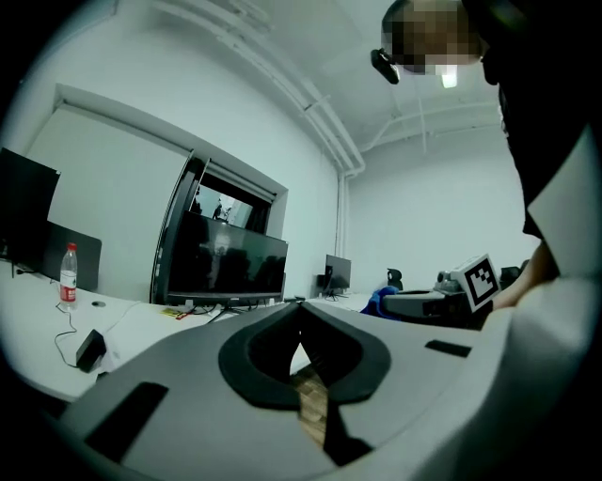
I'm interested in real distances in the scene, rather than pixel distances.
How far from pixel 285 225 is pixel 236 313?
80.9cm

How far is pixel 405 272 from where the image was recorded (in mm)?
1681

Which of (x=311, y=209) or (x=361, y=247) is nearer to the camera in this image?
(x=311, y=209)

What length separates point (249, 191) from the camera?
4.030ft

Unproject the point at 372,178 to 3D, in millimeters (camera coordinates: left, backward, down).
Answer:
(-1299, -2244, -998)

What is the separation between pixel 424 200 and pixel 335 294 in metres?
1.897

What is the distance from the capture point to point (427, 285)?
1.471 metres

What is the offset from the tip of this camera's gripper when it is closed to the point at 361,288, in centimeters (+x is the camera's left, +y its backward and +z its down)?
(-94.7, -188.6, 77.5)

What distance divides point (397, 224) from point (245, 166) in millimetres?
2116

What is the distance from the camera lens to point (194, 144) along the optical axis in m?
0.749

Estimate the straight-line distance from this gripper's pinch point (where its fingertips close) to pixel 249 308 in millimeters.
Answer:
863

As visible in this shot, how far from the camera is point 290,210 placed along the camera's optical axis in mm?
1331

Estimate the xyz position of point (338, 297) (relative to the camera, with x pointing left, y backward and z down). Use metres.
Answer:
(-0.455, -1.557, 0.735)

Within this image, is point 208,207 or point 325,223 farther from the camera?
point 325,223

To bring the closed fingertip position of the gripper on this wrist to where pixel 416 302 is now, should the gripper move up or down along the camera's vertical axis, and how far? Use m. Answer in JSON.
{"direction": "down", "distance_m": 0.046}

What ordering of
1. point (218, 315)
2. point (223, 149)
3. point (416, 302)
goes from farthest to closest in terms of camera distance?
point (223, 149)
point (218, 315)
point (416, 302)

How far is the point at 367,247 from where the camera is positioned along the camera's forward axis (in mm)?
2086

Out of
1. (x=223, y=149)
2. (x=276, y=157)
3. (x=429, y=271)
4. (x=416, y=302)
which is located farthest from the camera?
(x=429, y=271)

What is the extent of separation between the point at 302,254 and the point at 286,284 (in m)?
0.353

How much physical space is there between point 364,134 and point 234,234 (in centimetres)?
287.1

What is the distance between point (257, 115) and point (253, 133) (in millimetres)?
264

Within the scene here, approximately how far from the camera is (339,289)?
169.2 centimetres

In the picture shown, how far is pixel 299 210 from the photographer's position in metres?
1.444

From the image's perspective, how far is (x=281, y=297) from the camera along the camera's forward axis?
1.060 meters

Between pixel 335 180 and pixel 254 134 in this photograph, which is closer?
pixel 254 134

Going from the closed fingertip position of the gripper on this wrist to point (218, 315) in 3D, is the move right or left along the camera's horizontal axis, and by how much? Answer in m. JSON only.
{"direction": "left", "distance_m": 0.405}

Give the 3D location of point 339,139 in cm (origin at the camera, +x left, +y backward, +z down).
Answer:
(-61.2, -190.3, -148.4)
